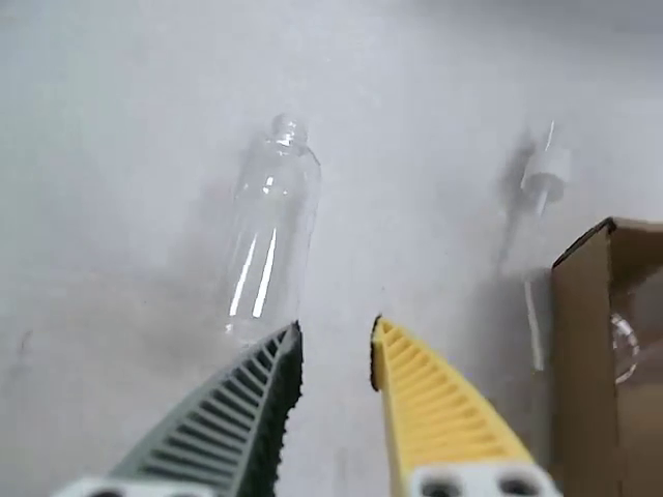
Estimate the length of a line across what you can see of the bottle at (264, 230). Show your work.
Real size ≈ 4.1 cm
Endpoints: (230, 225), (309, 238)
Size in the image = √((309 - 230)² + (238 - 225)²) = 80 px
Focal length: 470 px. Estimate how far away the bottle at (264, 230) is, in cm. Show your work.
Distance = focal length · real size / size in the image = 470 · 4.1 / 80 = 24.1 cm
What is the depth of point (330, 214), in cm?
25.1
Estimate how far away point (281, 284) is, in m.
0.230
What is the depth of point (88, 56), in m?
0.281
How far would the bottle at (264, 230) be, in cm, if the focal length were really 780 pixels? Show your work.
Distance = focal length · real size / size in the image = 780 · 4.1 / 80 = 40.0 cm
